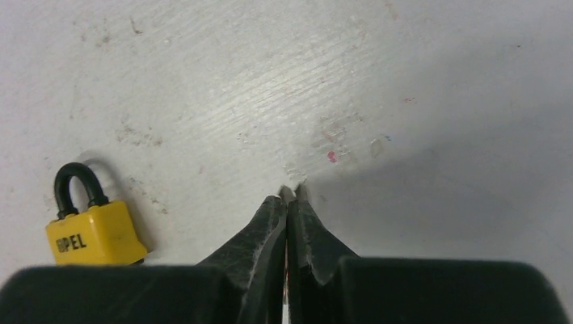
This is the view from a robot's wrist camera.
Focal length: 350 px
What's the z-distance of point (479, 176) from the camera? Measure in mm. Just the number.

148

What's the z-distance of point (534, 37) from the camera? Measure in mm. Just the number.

133

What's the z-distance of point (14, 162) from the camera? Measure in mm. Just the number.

217

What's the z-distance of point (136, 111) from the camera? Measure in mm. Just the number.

187

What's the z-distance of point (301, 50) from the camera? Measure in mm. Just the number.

157

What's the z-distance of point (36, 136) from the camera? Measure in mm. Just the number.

208

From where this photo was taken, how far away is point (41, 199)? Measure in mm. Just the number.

217

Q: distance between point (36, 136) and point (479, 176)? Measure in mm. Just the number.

239

